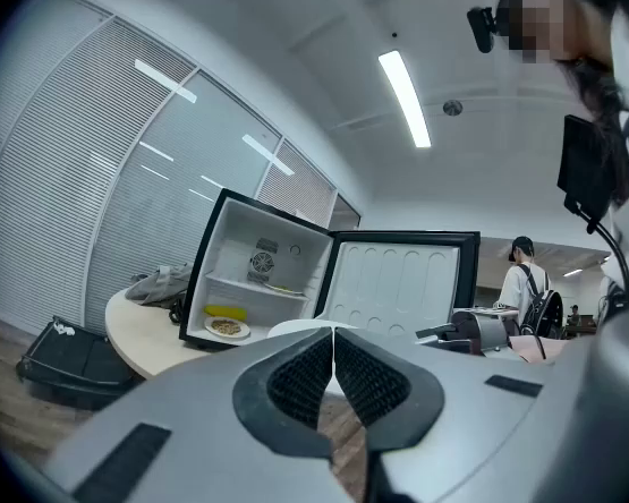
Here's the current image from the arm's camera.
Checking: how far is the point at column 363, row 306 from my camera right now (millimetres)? The point at column 363, row 306 appears at a camera distance of 431 millimetres.
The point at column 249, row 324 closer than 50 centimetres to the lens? nope
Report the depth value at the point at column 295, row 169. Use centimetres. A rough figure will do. Along the camera's viewing axis, the point at column 295, row 169 is 189 centimetres out.
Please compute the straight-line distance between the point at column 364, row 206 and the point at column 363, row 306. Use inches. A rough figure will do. The distance from the point at column 364, row 206 to the point at column 363, row 306 is 116 inches.
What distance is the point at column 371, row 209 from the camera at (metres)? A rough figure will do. Measured from the camera, the point at column 371, row 209 is 3.12 metres away.
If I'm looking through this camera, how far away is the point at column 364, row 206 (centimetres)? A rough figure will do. The camera is separated from the point at column 364, row 206 by 309 centimetres.
